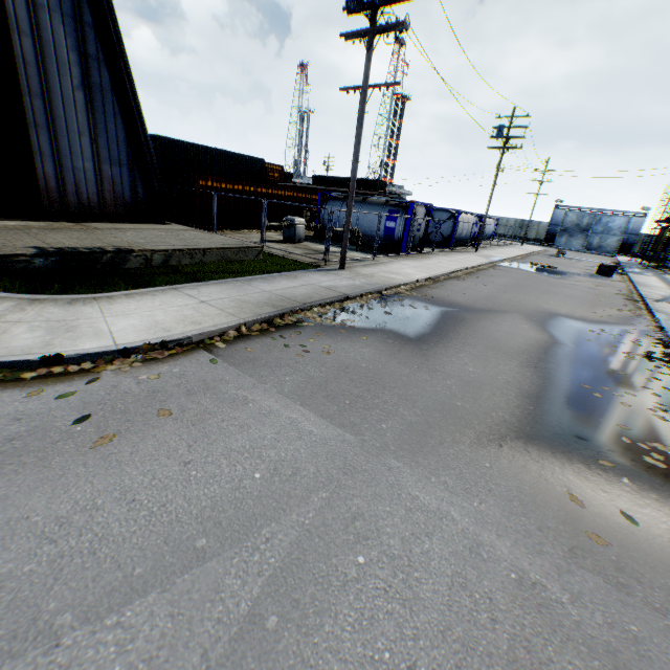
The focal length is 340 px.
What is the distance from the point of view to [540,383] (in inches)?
242

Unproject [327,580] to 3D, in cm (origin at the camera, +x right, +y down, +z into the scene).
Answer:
(-6, 185, 252)

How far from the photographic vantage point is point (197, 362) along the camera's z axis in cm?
536

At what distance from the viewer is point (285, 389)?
194 inches

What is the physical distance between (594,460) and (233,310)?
21.7 feet

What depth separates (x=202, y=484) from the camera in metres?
3.20

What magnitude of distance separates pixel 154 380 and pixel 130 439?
1259 millimetres

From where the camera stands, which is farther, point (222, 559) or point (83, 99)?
point (83, 99)

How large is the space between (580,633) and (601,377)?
5.81m

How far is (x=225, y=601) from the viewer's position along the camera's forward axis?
2.31 meters

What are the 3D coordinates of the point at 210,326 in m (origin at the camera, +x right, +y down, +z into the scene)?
(-2.34, -0.17, 6.31)

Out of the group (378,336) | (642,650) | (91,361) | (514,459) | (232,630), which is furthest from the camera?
(378,336)

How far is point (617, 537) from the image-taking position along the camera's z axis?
3.19m

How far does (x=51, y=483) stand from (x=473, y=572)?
12.2ft

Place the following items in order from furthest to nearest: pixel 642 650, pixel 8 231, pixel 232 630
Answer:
pixel 8 231
pixel 642 650
pixel 232 630

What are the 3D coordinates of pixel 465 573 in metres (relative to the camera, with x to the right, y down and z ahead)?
(1.05, 1.92, 2.70)

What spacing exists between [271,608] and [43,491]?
2263mm

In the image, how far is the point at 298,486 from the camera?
3312 millimetres

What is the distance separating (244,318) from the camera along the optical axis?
6883 millimetres

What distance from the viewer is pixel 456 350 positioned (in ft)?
23.6

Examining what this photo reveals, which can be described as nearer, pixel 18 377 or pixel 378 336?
pixel 18 377

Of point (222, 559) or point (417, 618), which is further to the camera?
point (222, 559)

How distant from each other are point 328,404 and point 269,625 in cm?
268
